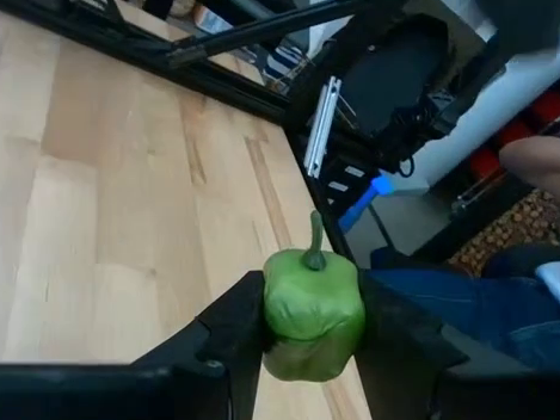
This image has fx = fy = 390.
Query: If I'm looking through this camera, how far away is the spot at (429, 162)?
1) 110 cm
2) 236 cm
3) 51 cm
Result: 2
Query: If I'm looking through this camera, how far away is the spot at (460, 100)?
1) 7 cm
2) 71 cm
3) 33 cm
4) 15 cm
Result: 2
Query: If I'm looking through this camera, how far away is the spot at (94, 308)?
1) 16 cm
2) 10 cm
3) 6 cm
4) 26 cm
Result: 4
